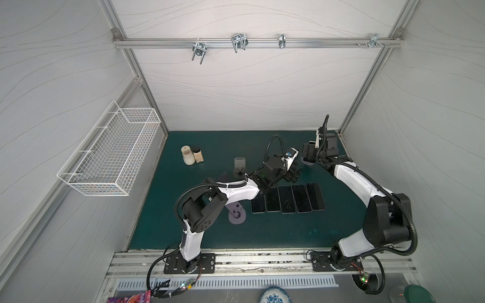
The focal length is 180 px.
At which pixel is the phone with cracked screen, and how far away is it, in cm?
(300, 193), 95.3 cm
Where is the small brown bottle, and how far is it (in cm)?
(197, 152), 101.0 cm
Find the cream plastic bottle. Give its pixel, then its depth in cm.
(189, 159), 105.3 cm
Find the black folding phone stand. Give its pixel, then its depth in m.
(270, 164), 0.676 m
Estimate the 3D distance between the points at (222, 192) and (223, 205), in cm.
4.2
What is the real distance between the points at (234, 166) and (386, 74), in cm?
87.8
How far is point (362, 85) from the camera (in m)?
1.020
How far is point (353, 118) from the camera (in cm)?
116.4
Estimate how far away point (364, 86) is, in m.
1.009
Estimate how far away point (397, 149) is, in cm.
82.8
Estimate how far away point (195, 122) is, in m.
1.229
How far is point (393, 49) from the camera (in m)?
0.851
